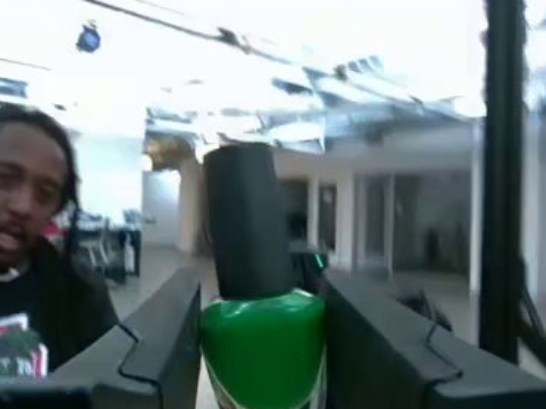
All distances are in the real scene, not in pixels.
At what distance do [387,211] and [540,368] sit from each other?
14.076ft

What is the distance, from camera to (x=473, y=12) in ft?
13.16

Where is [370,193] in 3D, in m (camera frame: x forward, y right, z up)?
(4.816, 0.914, 0.106)

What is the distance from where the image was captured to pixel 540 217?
13.574ft

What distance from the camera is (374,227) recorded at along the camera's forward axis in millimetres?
4795

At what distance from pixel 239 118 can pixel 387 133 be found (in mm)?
1441

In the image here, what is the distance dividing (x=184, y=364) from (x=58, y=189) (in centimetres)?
56.5

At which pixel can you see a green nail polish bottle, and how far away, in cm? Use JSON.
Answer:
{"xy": [262, 349], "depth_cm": 9.0}

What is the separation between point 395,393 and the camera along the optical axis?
0.07m

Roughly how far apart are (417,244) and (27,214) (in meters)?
4.50

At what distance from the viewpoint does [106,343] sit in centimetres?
6.8

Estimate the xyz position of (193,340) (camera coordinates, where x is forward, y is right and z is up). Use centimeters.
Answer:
(8.3, -1.4, -2.4)

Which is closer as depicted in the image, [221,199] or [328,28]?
[221,199]

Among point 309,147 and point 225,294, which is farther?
point 309,147

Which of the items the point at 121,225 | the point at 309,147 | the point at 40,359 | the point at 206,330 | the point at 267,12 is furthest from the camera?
the point at 309,147

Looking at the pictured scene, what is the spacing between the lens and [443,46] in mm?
4393

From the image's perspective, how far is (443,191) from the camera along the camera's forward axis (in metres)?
4.71

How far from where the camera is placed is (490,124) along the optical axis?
0.60m
